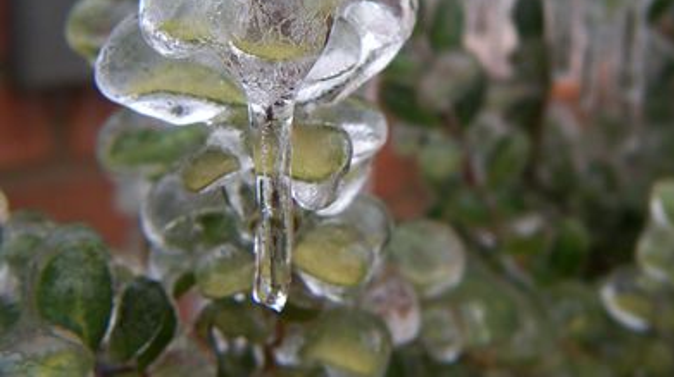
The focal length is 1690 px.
**Question:** Do you know how wide the green leaf located at (76,286) is?
**Answer:** 0.4 inches

**Question:** How long is the green leaf located at (76,286) in reality?
**Answer:** 0.7 inches

**Question:** Quick question, how long is the ice-encased leaf located at (162,80)?
**Answer:** 0.8 inches

